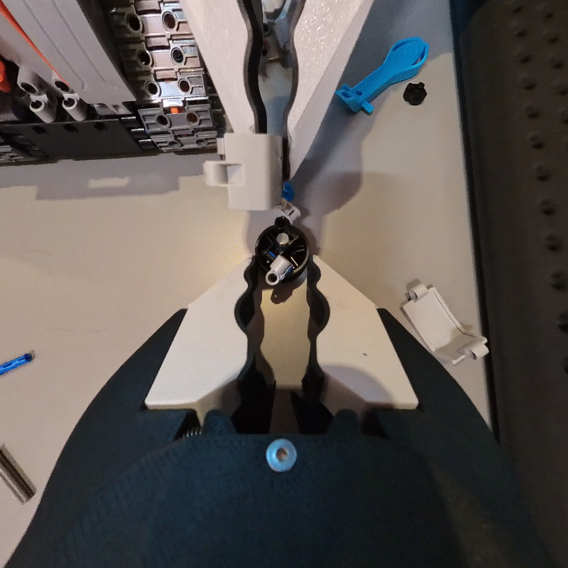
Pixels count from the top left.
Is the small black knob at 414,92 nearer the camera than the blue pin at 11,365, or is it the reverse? The blue pin
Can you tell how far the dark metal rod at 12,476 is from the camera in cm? 12.5 cm
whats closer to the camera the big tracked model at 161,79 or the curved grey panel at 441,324 The big tracked model
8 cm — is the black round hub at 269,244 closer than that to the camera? No
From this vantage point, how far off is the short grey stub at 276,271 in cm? 12.0 cm
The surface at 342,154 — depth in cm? 17.1 cm
